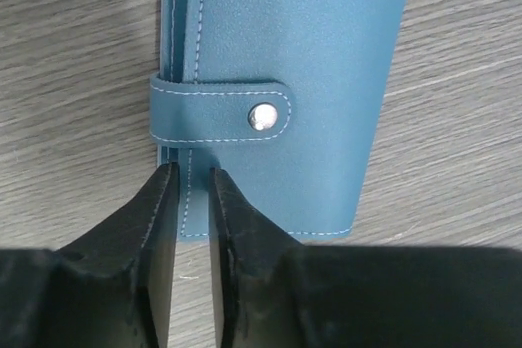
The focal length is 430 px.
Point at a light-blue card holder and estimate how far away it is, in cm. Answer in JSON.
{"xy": [282, 10], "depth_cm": 13.1}
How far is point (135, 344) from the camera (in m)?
0.065
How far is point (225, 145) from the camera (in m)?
0.143
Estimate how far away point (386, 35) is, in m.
0.140
